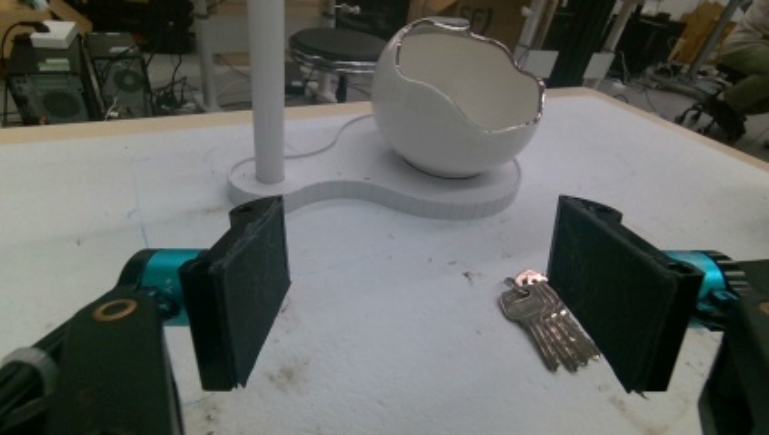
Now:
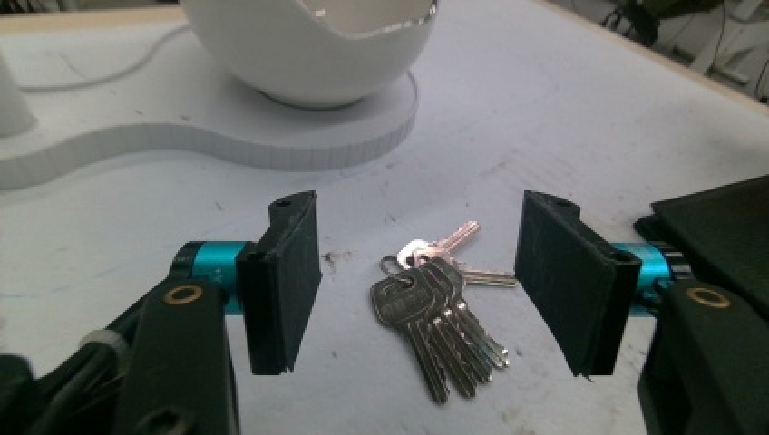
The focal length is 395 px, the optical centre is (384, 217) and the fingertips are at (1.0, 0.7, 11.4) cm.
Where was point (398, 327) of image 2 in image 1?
[520, 321]
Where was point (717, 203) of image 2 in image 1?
out of view
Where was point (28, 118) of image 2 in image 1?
[283, 173]
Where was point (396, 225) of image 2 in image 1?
[511, 260]
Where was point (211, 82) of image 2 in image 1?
[380, 156]
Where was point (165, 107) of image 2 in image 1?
[354, 171]
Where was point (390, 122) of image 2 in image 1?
[503, 190]
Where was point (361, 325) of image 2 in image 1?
[493, 318]
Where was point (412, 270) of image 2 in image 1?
[528, 286]
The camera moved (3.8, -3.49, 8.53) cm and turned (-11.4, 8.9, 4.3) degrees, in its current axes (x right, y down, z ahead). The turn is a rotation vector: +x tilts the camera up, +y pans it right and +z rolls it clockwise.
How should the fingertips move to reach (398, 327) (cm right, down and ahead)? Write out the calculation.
Same point in image 1: (520, 321)
Lens distortion: small
Corrected for the turn = (520, 321) rotated by (11.4, -8.9, -4.3) degrees = (455, 230)
Disparity in y = 230 − 327 = -97 px
Pixels from centre = 230 − 217 = 13 px
Depth = (focal length × move down − pixels from centre × move ahead) / disparity = (395 × (-3.49) − 13 × 8.53) / (-97) = (-1378.55 − 110.89) / (-97) = -1489.44 / (-97) = 15.4 cm
Right of the camera = (x − centre x) × depth / focal length = (398 − 384) × 15.4 / 395 = 0.5 cm
Down from the camera = (y − centre y) × depth / focal length = (327 − 217) × 15.4 / 395 = 4.3 cm
From the fingertips = (right, down, depth) − fingertips = (0.5, 4.3, 15.4) − (1.0, 0.7, 11.4) = (-0.5, 3.6, 4.0) cm
If I closed now, would that point be between the fingertips? no
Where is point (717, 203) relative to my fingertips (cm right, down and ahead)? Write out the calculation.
Same point in image 1: out of view, so can't triangulate
Depth ≈ 23.4 cm
Right of the camera ≈ 19.9 cm
Down from the camera ≈ -0.8 cm
From the fingertips = (right, down, depth) − fingertips = (19.9, -0.8, 23.4) − (1.0, 0.7, 11.4) = (18.9, -1.5, 12.0) cm
If I closed now, would that point be between the fingertips? no
